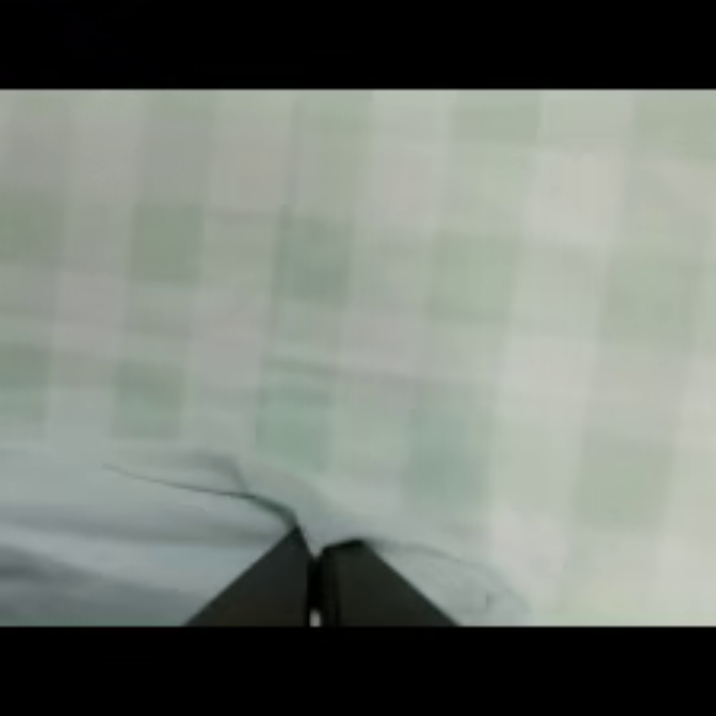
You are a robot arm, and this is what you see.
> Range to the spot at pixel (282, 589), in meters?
~0.148m
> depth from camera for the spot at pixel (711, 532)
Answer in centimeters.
~33.0cm
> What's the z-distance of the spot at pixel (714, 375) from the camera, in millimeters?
~326mm
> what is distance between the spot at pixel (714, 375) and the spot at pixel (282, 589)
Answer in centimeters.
~26.1cm
